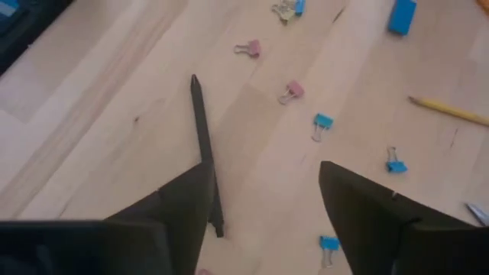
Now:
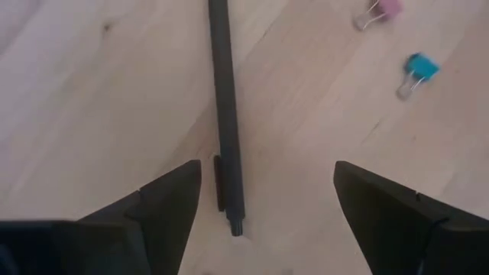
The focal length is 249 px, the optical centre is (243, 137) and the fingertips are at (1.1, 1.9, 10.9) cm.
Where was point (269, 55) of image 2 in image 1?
[230, 125]
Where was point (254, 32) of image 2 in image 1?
[219, 113]
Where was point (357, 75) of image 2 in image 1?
[285, 130]
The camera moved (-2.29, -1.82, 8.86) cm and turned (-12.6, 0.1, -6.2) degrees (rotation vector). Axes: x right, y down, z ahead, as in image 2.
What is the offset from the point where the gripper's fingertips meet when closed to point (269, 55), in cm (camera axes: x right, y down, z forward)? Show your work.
Same point in image 1: (230, 125)
Lens distortion: small
Corrected for the turn = (230, 125) rotated by (12.6, -0.1, 6.2) degrees = (234, 67)
Disparity in x = 234 - 269 = -35 px
Pixels from centre = 234 - 243 = -9 px
Depth = (focal length · move right - pixels from centre · move ahead) / disparity = (249 · (-2.29) - (-9) · 8.86) / (-35) = (-570.21 - (-79.74)) / (-35) = -490.47 / (-35) = 14.0 cm
Right of the camera = (x - centre x) · depth / focal length = (269 - 243) · 14.0 / 249 = 1.5 cm
Down from the camera = (y - centre y) · depth / focal length = (55 - 137) · 14.0 / 249 = -4.6 cm
From the fingertips = (right, down, depth) - fingertips = (1.5, -4.6, 14.0) - (1.1, 1.9, 10.9) = (0.4, -6.5, 3.1) cm
Between the fingers? no
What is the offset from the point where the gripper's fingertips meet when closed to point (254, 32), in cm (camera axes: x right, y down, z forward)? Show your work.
Same point in image 1: (219, 113)
Lens distortion: small
Corrected for the turn = (219, 113) rotated by (12.6, -0.1, 6.2) degrees = (223, 53)
Disparity in x = 223 - 254 = -31 px
Pixels from centre = 223 - 243 = -20 px
Depth = (focal length · move right - pixels from centre · move ahead) / disparity = (249 · (-2.29) - (-20) · 8.86) / (-31) = (-570.21 - (-177.2)) / (-31) = -393.01 / (-31) = 12.7 cm
Right of the camera = (x - centre x) · depth / focal length = (254 - 243) · 12.7 / 249 = 0.6 cm
Down from the camera = (y - centre y) · depth / focal length = (32 - 137) · 12.7 / 249 = -5.4 cm
From the fingertips = (right, down, depth) - fingertips = (0.6, -5.4, 12.7) - (1.1, 1.9, 10.9) = (-0.5, -7.3, 1.8) cm
Between the fingers? no
